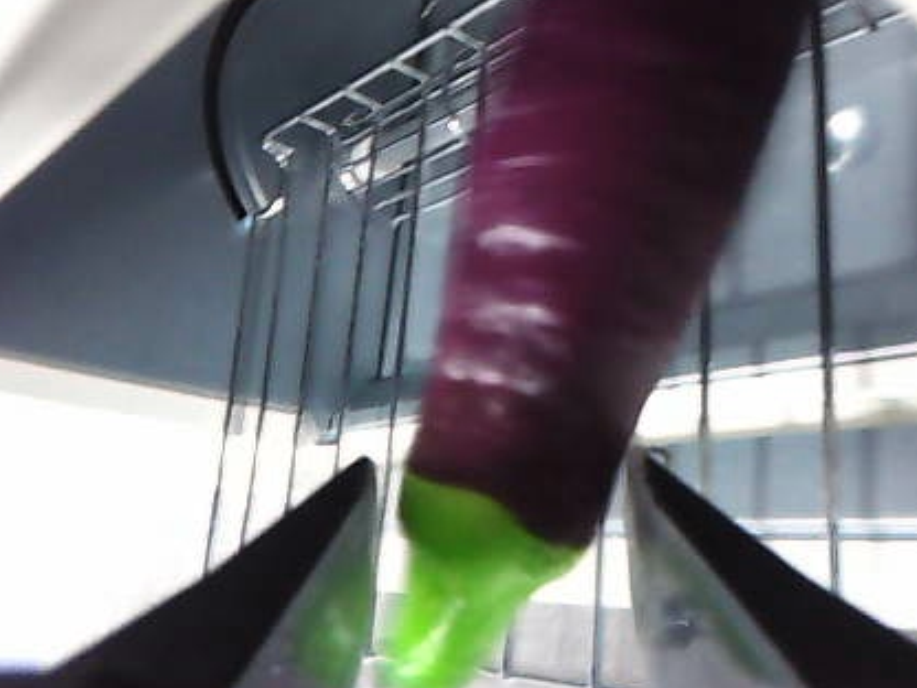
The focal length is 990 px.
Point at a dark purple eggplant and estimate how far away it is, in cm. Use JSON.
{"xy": [613, 181], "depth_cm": 11.4}
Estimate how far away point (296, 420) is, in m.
0.349
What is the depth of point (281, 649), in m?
0.087
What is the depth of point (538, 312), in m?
0.117
